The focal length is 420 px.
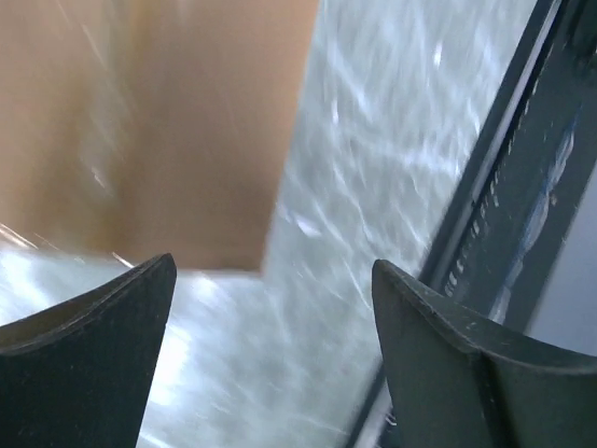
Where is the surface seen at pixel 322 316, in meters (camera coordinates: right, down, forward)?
(0.019, 0.073, 0.336)

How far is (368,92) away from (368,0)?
68 millimetres

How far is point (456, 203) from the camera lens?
376 mm

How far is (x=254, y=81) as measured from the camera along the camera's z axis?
28.9cm

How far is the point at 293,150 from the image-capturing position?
0.31 meters

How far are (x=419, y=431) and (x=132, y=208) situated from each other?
8.89 inches

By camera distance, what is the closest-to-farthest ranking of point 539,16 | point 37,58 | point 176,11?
point 37,58 < point 176,11 < point 539,16

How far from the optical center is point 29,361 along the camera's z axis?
2.65 inches

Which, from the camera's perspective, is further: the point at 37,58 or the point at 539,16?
the point at 539,16

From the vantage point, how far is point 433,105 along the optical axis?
0.35m

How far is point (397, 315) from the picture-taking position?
117 millimetres

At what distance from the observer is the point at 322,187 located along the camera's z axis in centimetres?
32.1

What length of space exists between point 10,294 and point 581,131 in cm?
50.4

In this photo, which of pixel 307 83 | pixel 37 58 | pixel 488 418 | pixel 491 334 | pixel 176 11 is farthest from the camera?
pixel 307 83

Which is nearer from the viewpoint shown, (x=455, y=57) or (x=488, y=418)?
(x=488, y=418)

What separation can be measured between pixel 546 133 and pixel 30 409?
454mm

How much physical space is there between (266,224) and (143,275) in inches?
7.38

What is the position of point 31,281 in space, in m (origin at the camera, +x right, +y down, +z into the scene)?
(-0.162, 0.035, 0.251)

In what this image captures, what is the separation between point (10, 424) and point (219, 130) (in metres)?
0.24

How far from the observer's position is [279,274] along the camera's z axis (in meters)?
0.32

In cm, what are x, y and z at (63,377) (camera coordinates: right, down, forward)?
(-4.4, 2.9, 7.7)

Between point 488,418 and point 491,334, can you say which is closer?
point 488,418

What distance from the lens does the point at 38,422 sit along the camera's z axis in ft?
0.23
